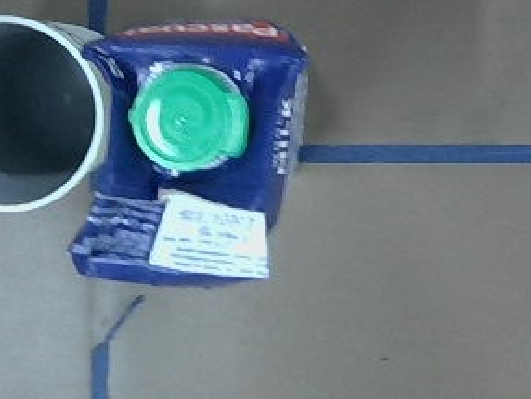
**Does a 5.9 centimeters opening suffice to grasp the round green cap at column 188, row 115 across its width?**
yes

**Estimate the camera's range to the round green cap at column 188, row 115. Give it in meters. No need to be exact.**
Maybe 0.25 meters.

